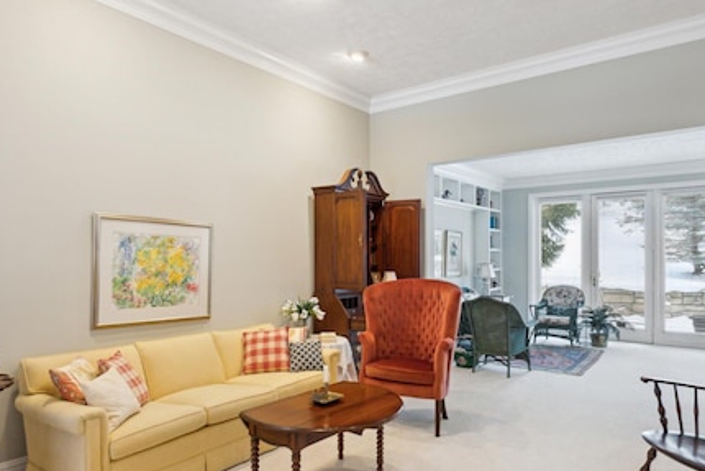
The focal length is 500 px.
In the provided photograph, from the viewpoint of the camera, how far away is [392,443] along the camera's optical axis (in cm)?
360

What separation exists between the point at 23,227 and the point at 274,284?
7.33 feet

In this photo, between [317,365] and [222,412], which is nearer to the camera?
[222,412]

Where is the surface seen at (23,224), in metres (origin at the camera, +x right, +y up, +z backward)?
(-2.06, 0.07, -3.12)

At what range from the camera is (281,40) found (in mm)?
4571

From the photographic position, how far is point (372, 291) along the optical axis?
14.8ft

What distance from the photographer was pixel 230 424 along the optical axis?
3.18 m

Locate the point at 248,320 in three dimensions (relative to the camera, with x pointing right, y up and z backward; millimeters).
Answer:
(-956, -786, -4555)

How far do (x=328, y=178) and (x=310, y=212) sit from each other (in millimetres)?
496

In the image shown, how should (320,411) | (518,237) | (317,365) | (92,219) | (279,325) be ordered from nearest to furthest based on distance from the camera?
(320,411) < (92,219) < (317,365) < (279,325) < (518,237)

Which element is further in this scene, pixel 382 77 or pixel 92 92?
pixel 382 77

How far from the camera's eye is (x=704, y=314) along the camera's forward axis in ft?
25.5

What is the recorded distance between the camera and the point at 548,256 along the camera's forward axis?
9.36 meters

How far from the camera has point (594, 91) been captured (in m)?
4.77

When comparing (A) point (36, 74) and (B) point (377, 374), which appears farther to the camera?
(B) point (377, 374)

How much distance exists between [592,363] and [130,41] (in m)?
6.34

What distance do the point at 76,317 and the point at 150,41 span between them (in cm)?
212

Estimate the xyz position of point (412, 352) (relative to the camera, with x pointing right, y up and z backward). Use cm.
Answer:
(53, -103, -441)

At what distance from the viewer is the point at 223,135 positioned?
442 cm

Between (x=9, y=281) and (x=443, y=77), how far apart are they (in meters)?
4.40

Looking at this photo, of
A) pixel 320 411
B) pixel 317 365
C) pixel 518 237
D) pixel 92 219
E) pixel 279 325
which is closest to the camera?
pixel 320 411

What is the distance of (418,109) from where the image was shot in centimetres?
588

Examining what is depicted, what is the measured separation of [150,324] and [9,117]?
1.64m
